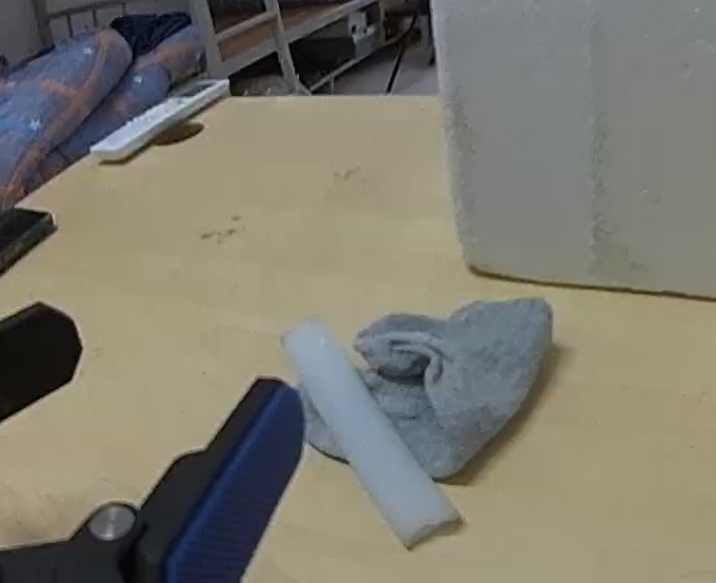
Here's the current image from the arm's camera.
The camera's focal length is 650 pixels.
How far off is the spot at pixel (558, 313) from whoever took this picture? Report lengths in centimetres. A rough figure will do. 30 cm
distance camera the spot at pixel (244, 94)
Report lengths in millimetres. 2420 mm
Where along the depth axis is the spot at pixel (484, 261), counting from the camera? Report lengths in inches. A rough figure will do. 13 in
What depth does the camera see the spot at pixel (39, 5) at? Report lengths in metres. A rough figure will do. 2.30 m
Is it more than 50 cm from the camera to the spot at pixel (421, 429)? Nope
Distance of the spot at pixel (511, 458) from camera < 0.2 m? Nope
